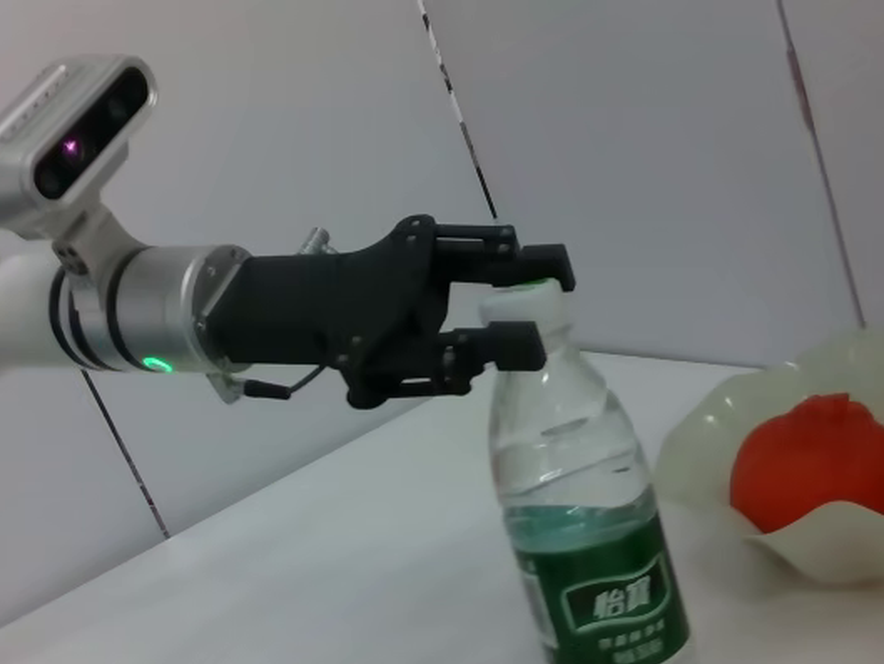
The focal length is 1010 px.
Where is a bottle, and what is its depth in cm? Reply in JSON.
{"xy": [572, 484], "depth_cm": 36.8}
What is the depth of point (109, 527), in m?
0.872
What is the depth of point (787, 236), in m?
0.648
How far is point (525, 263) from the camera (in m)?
0.370
